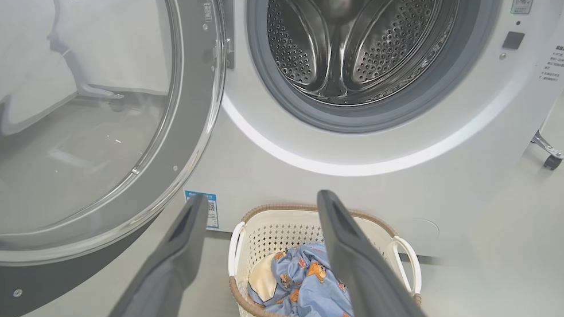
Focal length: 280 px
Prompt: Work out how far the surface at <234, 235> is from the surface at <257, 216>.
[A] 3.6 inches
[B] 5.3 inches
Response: [A]

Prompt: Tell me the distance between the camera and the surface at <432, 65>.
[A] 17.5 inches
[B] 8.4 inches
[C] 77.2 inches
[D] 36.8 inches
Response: [A]

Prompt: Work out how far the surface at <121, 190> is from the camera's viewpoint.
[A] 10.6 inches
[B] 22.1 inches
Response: [A]

